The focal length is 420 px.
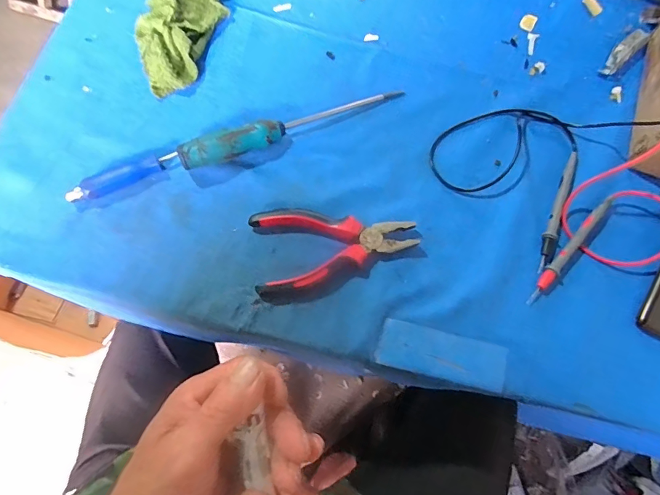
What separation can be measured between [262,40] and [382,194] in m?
0.24

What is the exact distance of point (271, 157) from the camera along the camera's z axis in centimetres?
44.0

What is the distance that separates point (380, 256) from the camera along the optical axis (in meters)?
0.41

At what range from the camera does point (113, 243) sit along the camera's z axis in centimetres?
40.4

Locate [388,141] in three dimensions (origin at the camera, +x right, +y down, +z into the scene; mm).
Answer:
(64, -115, 458)

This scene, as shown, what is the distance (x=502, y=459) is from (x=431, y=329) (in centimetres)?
25.1

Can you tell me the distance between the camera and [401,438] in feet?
1.88

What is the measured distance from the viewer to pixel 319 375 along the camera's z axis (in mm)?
975

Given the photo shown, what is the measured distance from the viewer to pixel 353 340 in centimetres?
38.3

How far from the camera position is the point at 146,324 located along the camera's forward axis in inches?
16.01

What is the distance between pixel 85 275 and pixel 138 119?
0.582 feet

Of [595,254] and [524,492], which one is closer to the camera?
[595,254]

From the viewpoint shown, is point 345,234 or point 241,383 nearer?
point 241,383

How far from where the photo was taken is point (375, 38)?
0.50 meters

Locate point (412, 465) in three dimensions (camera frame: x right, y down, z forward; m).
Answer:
(0.106, 0.280, 0.544)

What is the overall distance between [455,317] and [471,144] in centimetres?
19.3

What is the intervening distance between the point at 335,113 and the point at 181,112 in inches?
6.70

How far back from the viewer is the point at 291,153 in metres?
0.45

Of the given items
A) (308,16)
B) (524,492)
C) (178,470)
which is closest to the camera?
(178,470)

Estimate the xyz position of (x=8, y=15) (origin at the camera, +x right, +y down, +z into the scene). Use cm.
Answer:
(-97.8, -70.6, 128.7)

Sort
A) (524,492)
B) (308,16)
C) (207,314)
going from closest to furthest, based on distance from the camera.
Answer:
(207,314) < (308,16) < (524,492)

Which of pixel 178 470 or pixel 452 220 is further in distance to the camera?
pixel 452 220

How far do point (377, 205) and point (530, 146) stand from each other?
18.2 centimetres
